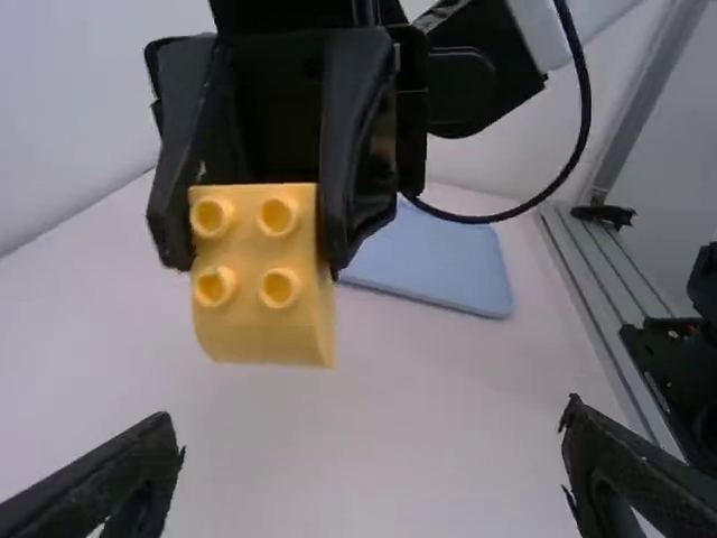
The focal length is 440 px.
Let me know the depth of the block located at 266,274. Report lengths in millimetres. 97 mm.
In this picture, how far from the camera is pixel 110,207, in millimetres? 588 mm.
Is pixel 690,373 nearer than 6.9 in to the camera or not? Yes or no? No.
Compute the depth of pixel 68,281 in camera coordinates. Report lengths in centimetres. 45.1 cm.
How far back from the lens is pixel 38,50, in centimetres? 46.6 cm.
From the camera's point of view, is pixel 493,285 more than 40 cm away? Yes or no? Yes.
